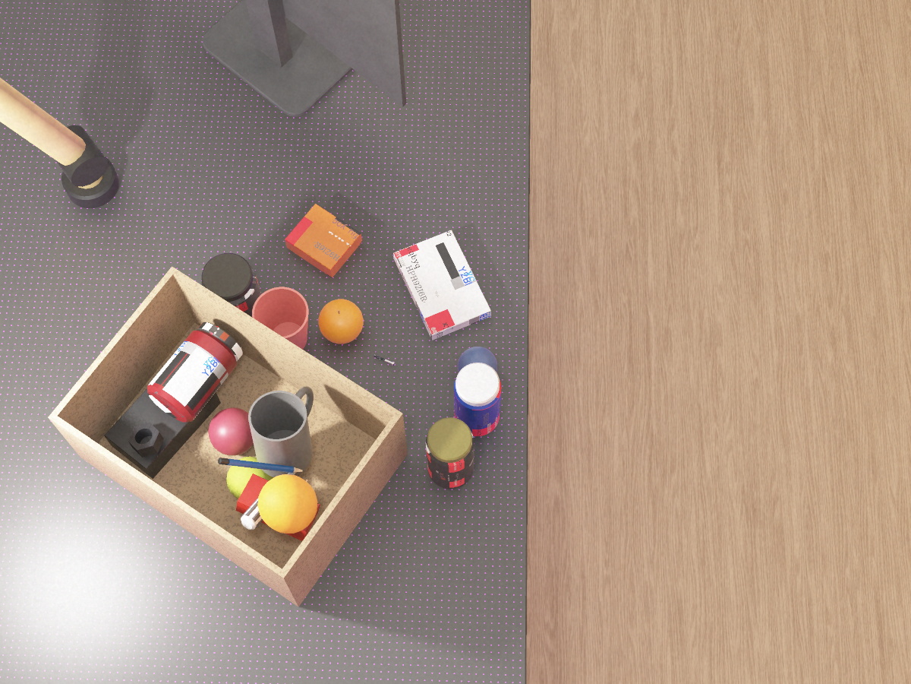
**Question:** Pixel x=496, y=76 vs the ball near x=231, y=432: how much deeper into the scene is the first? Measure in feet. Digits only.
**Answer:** 1.0

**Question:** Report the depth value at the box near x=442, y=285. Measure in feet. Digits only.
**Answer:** 6.8

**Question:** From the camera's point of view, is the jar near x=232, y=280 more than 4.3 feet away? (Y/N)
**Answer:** Y

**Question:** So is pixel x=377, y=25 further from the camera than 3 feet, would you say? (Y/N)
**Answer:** Y

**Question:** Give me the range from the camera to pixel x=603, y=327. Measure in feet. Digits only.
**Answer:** 9.2

